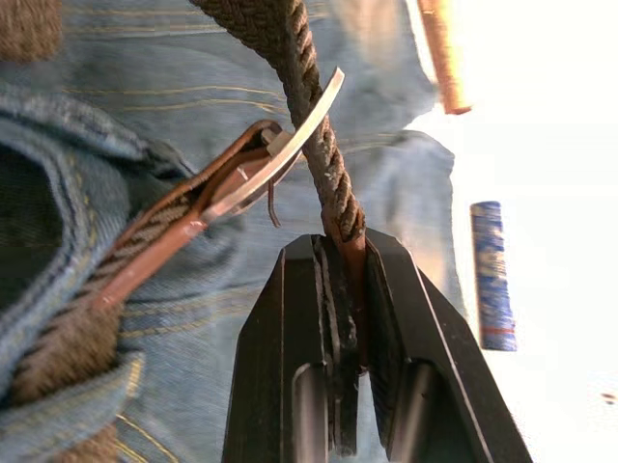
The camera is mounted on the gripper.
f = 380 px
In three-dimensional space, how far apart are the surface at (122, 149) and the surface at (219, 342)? about 0.089 m
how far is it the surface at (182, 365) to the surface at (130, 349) about 0.024 m
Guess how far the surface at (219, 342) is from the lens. about 0.161 m
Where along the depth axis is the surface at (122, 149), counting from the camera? about 0.110 m
